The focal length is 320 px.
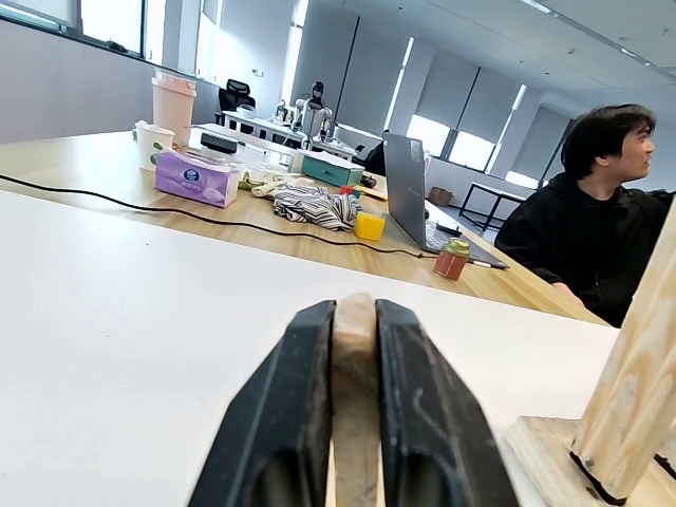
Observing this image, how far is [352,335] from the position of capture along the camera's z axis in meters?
0.075

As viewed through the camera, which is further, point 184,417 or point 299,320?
point 184,417

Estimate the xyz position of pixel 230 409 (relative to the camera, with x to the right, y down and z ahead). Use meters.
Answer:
(-0.022, 0.025, 0.061)

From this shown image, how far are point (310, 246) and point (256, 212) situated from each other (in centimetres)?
14.6

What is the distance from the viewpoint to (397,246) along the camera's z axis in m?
0.688

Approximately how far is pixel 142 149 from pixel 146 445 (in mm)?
642

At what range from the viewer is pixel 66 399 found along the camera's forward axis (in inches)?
7.13

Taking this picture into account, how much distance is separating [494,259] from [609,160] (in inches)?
20.46

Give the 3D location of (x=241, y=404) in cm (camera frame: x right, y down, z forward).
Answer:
(-2.0, 2.4, 6.1)

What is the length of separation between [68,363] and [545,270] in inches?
43.69

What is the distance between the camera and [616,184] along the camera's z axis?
97.4 cm

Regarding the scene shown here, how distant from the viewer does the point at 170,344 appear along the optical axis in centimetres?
24.0

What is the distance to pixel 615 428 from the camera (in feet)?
0.653

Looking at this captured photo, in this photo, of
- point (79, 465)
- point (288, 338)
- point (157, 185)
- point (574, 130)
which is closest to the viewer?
point (288, 338)

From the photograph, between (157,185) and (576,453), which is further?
(157,185)

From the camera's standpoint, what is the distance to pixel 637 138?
910 mm

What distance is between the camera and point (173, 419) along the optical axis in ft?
0.621

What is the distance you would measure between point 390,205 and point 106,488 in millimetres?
862

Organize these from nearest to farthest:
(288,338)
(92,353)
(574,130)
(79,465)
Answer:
(288,338), (79,465), (92,353), (574,130)

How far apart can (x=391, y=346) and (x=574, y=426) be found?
26.8 cm

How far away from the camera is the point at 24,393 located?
0.579 ft

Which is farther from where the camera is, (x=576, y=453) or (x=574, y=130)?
(x=574, y=130)

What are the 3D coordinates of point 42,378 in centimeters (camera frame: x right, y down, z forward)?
(-18.0, 6.0, 18.8)
